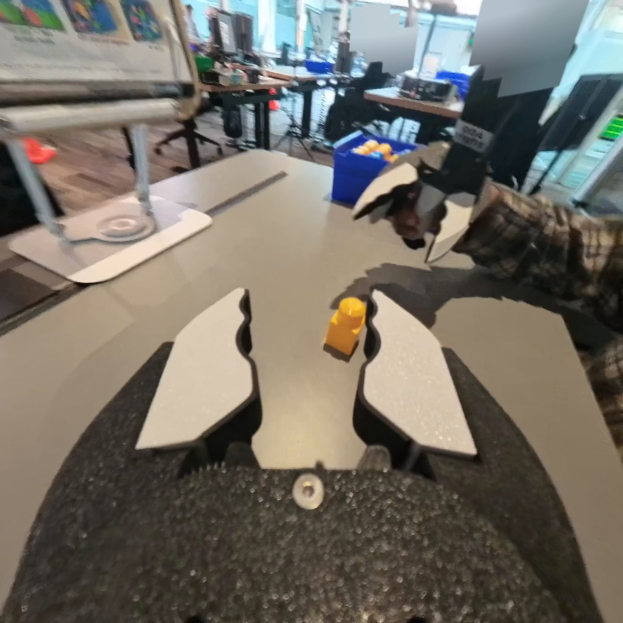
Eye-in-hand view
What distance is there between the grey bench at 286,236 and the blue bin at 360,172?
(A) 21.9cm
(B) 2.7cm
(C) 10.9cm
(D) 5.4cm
A
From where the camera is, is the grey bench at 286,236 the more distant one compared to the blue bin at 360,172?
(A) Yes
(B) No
B
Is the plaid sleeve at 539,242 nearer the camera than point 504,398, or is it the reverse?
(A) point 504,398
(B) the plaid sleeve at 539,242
A
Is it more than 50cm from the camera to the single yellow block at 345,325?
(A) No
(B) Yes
A
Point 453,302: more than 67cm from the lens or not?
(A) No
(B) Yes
A
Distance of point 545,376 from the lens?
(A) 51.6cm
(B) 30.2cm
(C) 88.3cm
B
